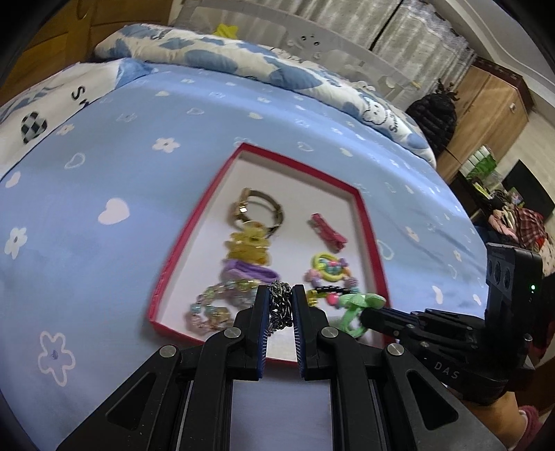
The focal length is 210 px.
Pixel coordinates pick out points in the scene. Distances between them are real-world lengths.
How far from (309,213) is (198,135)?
0.23 metres

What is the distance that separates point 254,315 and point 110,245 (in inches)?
6.39

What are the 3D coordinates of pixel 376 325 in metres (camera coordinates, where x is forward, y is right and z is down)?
(0.160, 0.082, 0.076)

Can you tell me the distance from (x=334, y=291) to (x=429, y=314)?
0.10m

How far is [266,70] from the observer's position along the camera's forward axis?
67.4 centimetres

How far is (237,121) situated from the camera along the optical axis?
393 millimetres

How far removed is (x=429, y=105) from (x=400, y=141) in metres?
1.40

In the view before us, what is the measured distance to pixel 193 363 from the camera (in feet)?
0.20

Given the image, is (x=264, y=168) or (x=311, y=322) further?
(x=264, y=168)

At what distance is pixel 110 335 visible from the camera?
0.356 feet

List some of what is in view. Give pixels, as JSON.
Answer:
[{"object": "silver chain", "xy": [280, 307]}]

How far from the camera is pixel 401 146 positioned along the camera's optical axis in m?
0.99

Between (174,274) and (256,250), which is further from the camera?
(256,250)

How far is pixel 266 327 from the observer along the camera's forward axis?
0.09 meters

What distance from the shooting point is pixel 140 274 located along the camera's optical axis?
5.96 inches

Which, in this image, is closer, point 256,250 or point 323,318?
point 323,318

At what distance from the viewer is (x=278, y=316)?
4.50 inches

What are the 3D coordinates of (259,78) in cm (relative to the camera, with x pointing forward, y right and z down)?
(68.4, -8.7, -63.9)
